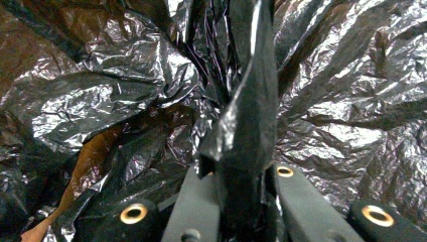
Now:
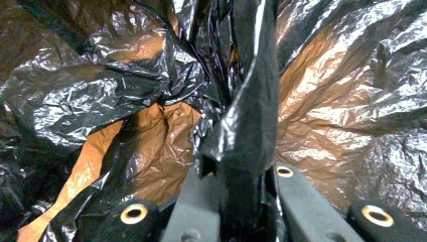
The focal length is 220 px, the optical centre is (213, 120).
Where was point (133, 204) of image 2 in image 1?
on the gripper
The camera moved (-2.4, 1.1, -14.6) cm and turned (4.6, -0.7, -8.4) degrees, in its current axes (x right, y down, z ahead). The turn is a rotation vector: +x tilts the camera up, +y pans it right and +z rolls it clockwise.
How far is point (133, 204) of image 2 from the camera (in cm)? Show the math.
In image 1: it moves with the camera, so can't triangulate
Depth by eye ≈ 6.1 cm
